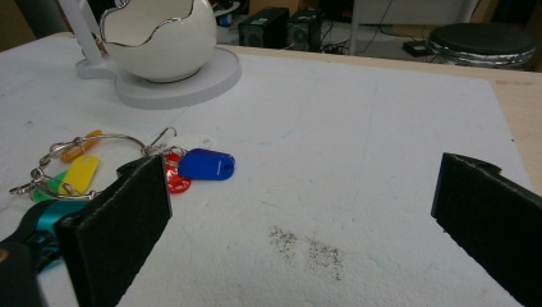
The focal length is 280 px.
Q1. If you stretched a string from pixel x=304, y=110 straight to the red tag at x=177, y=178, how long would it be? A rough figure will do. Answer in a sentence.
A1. The direct distance between pixel x=304, y=110 and the red tag at x=177, y=178 works out to 15 centimetres.

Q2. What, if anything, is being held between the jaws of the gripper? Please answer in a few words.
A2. Nothing is being held

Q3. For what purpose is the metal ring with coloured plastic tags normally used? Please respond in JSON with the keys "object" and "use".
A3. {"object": "metal ring with coloured plastic tags", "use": "keeping keys together and labelling them"}

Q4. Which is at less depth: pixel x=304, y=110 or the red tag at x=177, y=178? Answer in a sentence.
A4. Comparing how far pixel x=304, y=110 and the red tag at x=177, y=178 are from the camera, the nearer is the red tag at x=177, y=178.

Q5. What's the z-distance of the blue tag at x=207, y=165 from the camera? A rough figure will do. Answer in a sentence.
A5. Measured from the camera, the blue tag at x=207, y=165 is 23 centimetres away.

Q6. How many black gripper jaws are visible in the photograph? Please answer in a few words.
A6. Two jaws

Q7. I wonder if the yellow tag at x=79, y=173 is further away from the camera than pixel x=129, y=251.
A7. yes

